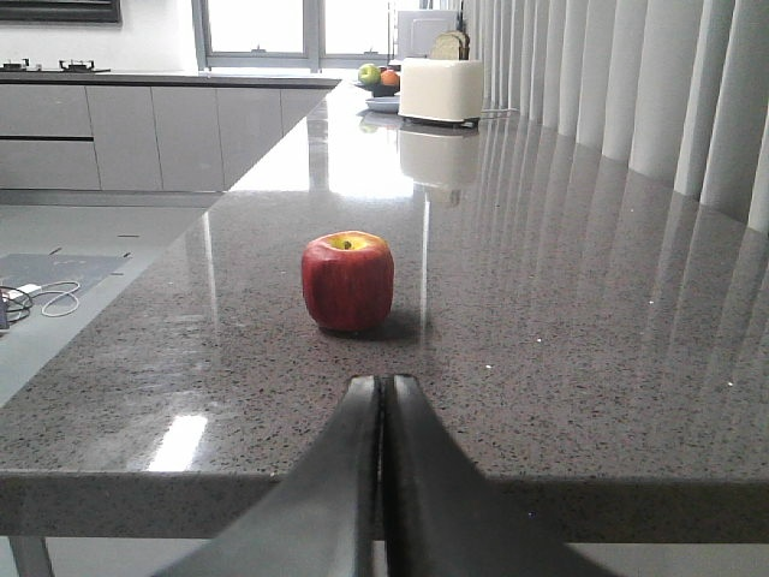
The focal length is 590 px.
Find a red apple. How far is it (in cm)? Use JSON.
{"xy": [346, 283], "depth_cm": 41.1}
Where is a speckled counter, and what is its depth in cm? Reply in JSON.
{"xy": [577, 360], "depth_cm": 39.6}
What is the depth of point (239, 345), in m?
0.404
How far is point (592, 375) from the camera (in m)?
0.378
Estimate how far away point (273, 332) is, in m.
0.422
